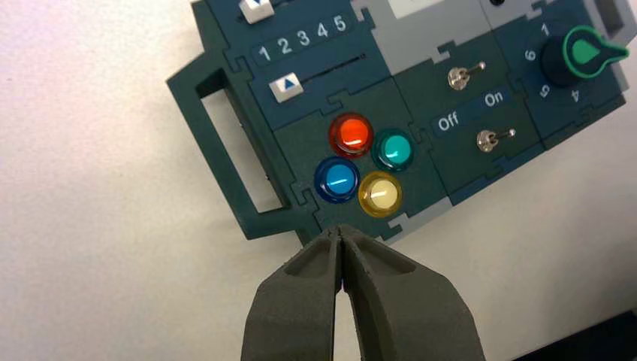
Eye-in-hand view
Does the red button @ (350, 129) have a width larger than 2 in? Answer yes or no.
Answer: no
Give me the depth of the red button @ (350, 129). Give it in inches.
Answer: 8.9
